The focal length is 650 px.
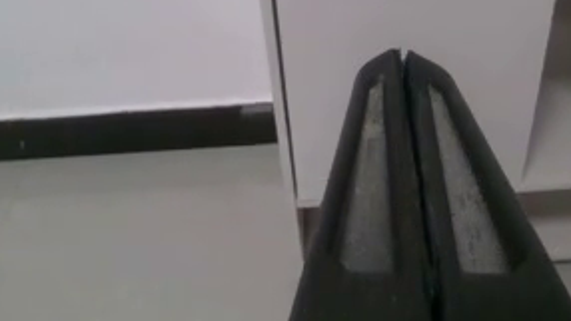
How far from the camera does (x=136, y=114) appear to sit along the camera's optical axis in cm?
76.7

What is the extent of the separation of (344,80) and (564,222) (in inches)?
13.35

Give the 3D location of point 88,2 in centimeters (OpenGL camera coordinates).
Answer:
(-20.4, 16.6, -68.6)

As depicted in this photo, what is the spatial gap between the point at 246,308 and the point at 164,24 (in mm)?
306

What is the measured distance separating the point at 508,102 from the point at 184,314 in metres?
0.37

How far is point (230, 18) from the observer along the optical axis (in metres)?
0.69

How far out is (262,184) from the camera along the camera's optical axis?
29.85 inches

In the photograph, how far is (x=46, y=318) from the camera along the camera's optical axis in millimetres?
669

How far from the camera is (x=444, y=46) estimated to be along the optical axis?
471 millimetres

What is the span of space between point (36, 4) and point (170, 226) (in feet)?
0.89

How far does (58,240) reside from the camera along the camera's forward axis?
28.80 inches

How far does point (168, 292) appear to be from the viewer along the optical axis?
2.220 ft

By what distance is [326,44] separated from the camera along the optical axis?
467mm

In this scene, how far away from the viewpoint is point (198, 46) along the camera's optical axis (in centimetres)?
71.7

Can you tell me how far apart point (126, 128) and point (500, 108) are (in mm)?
445

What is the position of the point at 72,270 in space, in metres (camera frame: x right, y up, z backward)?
(-0.217, -0.111, -0.704)

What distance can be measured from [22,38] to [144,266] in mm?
276

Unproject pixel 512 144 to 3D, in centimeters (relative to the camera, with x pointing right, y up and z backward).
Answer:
(19.3, 1.4, -54.1)
